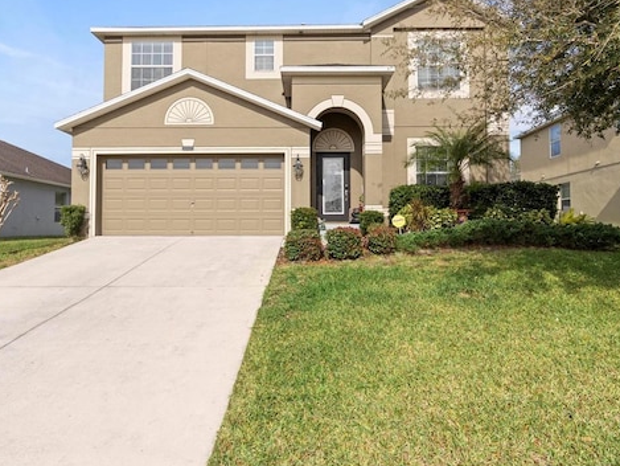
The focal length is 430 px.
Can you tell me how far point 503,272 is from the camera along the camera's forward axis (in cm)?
727

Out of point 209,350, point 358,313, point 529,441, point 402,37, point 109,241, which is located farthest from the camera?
point 402,37

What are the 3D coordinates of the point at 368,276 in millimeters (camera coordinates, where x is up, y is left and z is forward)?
(-730, -995, 7389)

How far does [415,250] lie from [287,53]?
9.75 m

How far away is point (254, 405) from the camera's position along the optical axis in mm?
3512

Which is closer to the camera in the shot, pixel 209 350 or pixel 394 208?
pixel 209 350

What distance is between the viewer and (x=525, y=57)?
6366 mm

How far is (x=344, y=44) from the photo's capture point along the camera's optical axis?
598 inches

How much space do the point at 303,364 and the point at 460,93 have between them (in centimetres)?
1289

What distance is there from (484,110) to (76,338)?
27.1 ft

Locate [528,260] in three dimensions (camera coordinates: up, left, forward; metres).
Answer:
(-0.49, -4.01, 7.98)

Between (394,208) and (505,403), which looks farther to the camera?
(394,208)

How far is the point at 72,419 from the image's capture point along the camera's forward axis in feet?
11.2

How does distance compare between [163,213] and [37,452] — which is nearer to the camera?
[37,452]

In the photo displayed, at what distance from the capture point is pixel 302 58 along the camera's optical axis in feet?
50.5

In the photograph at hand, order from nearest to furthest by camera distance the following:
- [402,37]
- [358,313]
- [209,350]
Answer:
[209,350] → [358,313] → [402,37]

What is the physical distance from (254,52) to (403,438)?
49.3ft

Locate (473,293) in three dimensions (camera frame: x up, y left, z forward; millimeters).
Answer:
(-870, -2387, 6312)

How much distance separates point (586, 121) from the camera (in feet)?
24.0

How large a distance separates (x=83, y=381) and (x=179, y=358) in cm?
91

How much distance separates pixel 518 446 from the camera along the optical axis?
294 centimetres

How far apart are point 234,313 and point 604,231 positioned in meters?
8.13

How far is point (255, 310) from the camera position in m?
6.02
